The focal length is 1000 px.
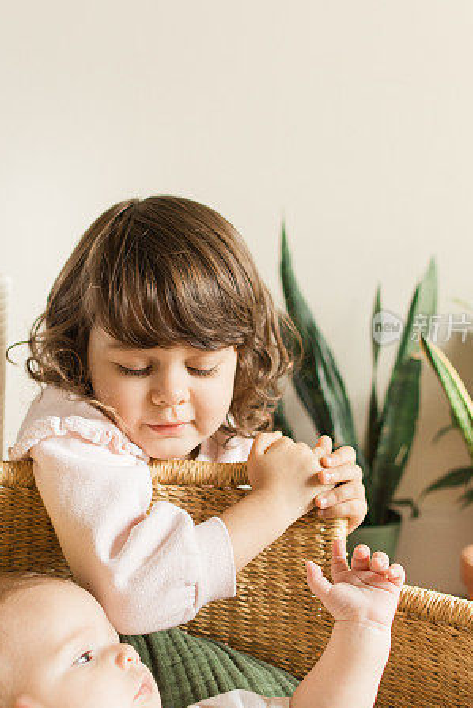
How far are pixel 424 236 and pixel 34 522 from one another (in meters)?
1.06

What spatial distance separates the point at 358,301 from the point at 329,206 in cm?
19

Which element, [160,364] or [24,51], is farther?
[24,51]

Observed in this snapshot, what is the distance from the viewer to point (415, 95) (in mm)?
1868

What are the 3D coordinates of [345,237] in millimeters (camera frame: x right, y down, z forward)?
(204, -219, 1886)

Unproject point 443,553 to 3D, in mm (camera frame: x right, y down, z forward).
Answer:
(406, 392, 2001)

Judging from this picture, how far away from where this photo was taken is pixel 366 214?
6.19 feet

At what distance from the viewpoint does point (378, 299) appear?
72.6 inches

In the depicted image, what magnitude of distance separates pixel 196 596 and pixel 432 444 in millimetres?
1036

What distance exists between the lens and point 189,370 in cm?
112

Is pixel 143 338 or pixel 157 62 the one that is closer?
pixel 143 338

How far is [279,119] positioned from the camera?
6.03 feet

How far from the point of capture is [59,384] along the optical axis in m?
1.18

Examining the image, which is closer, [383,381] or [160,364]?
[160,364]

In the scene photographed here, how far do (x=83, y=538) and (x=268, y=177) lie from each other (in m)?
1.01

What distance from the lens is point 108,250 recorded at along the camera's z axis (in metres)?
1.14

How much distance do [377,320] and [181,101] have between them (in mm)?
544

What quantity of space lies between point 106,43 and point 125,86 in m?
0.08

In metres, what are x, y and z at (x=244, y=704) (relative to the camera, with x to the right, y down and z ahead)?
(0.01, 0.33, 0.96)

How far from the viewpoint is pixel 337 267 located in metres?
1.89

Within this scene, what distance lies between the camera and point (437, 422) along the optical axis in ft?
6.42
